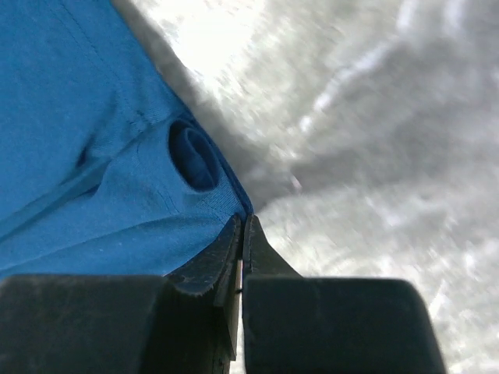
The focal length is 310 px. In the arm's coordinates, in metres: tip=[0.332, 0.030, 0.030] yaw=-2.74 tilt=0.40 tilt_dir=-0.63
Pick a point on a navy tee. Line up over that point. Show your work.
Navy tee: pixel (77, 156)
Where the gripper would land: (253, 203)
Gap right in the image ≈ -0.092 m
Gap up in the image ≈ 0.025 m
Image right, in the arm's axes = (cos(yaw), sin(yaw)) = (cos(-2.74), sin(-2.74)) = (-0.920, -0.391)
Image up, in the arm's axes = (-sin(yaw), cos(yaw)) = (0.391, -0.920)
Move = gap right · image right + gap up · image up = -0.092 · (-0.920, -0.391) + 0.025 · (0.391, -0.920) = (0.094, 0.013) m
Target = tip + move = (0.332, 0.030) + (0.094, 0.013) = (0.426, 0.043) m
Length of the move = √(0.094² + 0.013²) = 0.095 m
Lined up already (within 0.02 m)? 0.095 ≥ 0.02, so no
